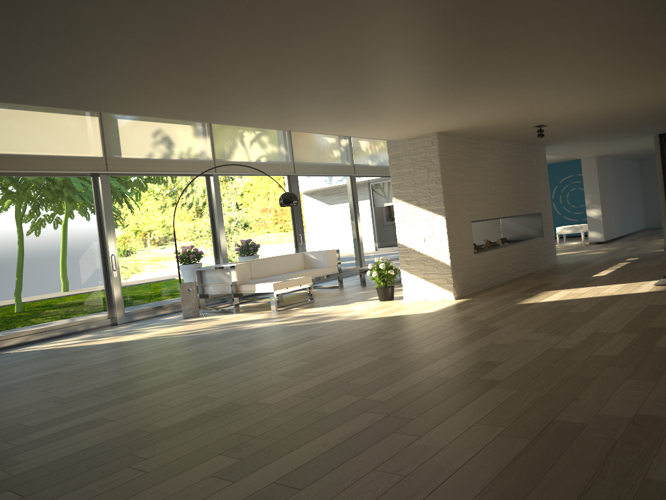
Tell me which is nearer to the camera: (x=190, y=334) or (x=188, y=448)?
(x=188, y=448)

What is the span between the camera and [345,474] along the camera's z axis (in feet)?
7.42

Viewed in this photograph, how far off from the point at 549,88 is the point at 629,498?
3850 millimetres

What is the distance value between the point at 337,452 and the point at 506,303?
13.1 ft

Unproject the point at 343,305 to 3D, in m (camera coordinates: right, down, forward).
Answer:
(0.13, 0.80, 7.39)

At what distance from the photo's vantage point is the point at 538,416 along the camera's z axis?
8.72ft

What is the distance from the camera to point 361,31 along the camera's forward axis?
9.71 ft

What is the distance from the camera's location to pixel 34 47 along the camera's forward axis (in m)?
2.67

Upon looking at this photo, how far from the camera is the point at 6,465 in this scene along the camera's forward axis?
110 inches

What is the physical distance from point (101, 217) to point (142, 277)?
1.02 metres

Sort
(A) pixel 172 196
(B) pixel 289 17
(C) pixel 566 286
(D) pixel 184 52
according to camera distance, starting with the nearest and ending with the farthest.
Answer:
(B) pixel 289 17
(D) pixel 184 52
(C) pixel 566 286
(A) pixel 172 196

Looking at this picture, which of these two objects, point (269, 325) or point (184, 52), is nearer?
point (184, 52)

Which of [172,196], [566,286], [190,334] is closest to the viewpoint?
[190,334]

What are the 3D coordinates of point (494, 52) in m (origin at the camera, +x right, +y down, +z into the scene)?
(1.01, -1.19, 3.62)

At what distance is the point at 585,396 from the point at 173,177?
720 centimetres

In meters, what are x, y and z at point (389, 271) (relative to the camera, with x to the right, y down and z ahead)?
(0.71, 0.36, 7.22)

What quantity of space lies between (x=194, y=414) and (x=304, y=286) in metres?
4.63

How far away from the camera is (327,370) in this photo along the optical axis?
3.98 metres

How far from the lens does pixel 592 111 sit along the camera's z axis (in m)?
6.38

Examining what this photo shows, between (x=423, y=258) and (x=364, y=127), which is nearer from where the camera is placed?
(x=364, y=127)

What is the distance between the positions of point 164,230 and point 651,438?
743 centimetres

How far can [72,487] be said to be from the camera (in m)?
2.44

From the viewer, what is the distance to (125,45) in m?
2.79
